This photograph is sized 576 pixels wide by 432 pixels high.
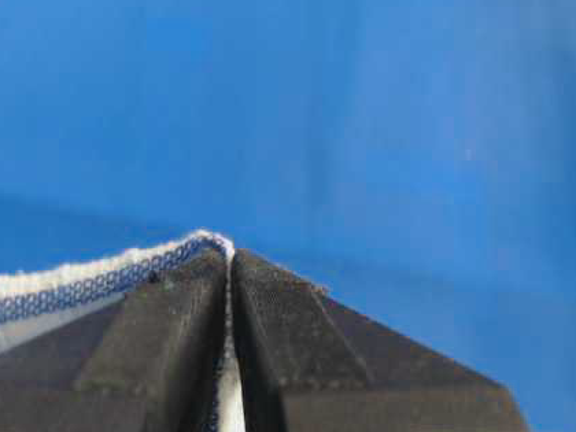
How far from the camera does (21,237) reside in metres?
0.306

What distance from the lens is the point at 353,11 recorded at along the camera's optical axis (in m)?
0.409

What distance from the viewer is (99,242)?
315 mm

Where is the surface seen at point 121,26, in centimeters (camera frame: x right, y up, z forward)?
(-6.9, 7.9, 36.1)

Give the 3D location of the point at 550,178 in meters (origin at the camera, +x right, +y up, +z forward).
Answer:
(0.118, 0.017, 0.405)

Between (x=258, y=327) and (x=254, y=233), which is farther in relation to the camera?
(x=254, y=233)

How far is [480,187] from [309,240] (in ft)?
0.293

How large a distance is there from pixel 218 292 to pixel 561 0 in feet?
1.219

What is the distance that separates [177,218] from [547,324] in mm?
160

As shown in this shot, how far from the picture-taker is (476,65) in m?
0.420

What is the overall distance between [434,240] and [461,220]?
0.060 ft

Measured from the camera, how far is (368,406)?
9.0 cm

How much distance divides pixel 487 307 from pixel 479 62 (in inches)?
4.93

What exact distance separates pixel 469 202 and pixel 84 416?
0.315 m

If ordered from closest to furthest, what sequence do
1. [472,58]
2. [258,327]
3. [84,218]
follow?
[258,327] → [84,218] → [472,58]

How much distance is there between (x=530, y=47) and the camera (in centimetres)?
43.8

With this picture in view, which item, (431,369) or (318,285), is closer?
(431,369)

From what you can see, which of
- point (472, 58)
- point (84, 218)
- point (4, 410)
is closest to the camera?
point (4, 410)

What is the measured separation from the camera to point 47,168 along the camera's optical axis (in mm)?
321

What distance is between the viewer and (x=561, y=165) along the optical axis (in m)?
0.411

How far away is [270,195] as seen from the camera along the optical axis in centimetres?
35.0

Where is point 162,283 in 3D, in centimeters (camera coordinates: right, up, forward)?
(-2.0, -1.1, 13.6)

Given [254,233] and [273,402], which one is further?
[254,233]
